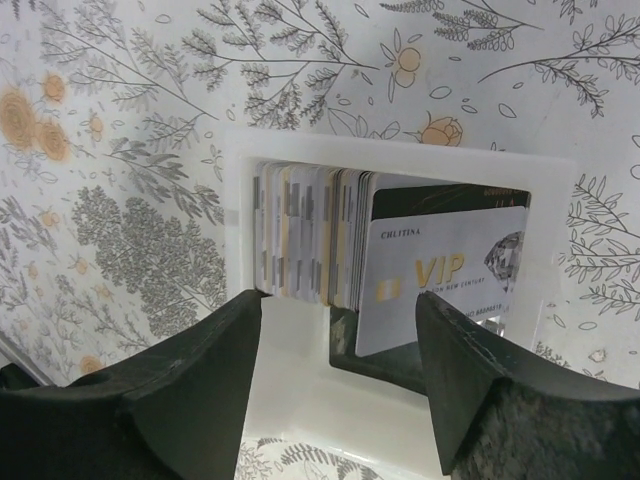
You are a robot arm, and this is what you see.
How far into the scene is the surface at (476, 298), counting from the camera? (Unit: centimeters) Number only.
18

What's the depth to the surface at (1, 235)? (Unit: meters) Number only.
0.39

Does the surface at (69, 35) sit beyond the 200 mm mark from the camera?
yes

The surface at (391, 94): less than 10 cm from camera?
no

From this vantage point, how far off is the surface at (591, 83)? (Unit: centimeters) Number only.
17

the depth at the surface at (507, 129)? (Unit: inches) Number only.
7

